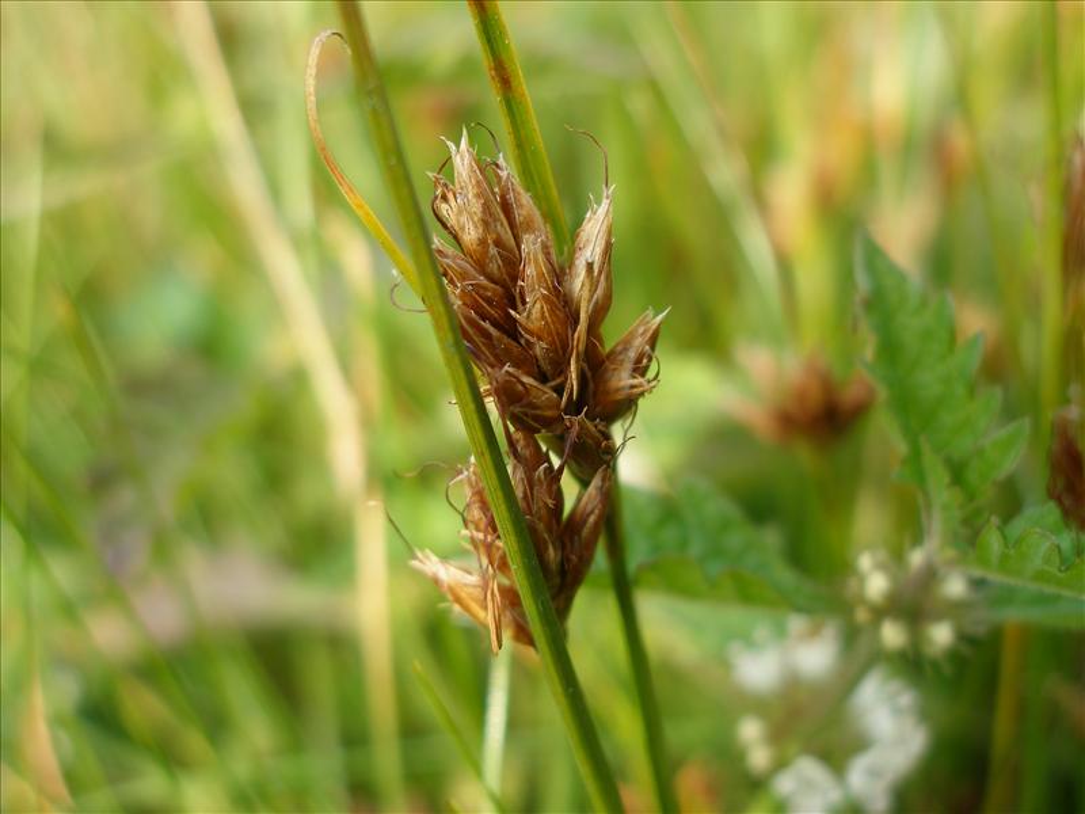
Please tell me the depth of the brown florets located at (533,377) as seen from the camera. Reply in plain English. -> Depth: 63 millimeters.
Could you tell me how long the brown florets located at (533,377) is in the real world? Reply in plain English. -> Roughly 18 millimeters.
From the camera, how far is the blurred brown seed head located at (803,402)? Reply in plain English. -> I'd say 104 millimeters.
